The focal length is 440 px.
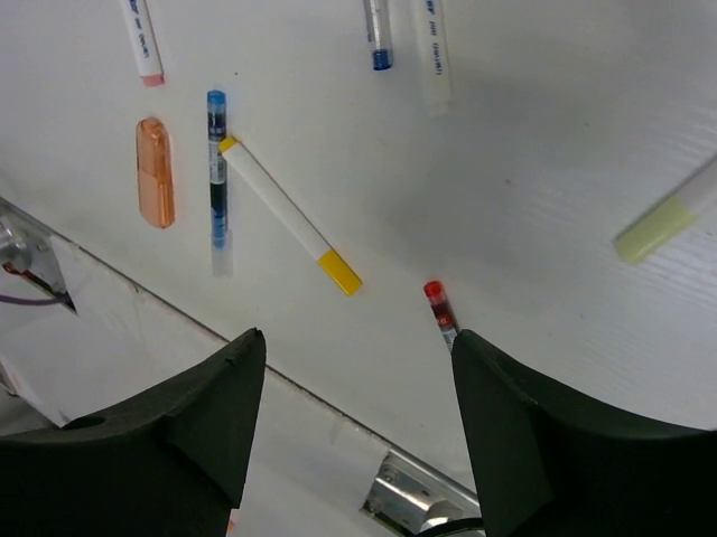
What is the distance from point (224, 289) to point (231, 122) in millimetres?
143

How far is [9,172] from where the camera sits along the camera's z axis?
17.47 inches

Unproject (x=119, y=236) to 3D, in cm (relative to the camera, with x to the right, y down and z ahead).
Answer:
(-22.6, -3.4, 39.9)

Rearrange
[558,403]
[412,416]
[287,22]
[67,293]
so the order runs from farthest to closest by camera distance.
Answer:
[67,293]
[412,416]
[287,22]
[558,403]

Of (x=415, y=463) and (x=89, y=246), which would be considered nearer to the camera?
(x=415, y=463)

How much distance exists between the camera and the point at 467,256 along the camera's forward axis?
9.06 inches

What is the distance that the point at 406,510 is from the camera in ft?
1.09

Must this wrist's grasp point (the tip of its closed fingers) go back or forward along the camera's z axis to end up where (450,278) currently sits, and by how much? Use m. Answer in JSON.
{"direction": "forward", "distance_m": 0.093}

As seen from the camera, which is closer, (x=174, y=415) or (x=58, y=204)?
(x=174, y=415)

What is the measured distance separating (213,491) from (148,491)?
3.2 centimetres

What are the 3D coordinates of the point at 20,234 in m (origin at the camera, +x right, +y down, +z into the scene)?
(-0.381, -0.044, 0.480)

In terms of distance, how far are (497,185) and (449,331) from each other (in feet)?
0.30

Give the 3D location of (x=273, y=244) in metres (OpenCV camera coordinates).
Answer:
(-0.063, -0.020, 0.299)

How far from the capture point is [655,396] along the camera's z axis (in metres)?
0.22

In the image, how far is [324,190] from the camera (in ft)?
0.84

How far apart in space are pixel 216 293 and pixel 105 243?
143 millimetres

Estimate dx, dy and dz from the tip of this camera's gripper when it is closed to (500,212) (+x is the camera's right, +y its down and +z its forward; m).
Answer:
(0.066, -0.051, 0.060)

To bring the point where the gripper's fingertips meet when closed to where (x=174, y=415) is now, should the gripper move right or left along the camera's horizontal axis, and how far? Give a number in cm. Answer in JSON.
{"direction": "left", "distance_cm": 3.1}

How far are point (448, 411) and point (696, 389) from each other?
5.58 inches

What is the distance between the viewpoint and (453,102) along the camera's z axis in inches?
7.62

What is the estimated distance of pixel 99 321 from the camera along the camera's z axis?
0.51 m

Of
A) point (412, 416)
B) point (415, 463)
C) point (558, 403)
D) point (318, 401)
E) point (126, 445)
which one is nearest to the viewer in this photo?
point (126, 445)

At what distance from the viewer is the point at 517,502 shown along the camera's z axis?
89mm

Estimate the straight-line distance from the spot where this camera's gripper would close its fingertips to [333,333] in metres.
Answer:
0.17

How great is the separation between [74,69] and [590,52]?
0.33m

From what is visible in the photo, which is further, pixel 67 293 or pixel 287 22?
pixel 67 293

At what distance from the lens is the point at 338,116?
0.739 ft
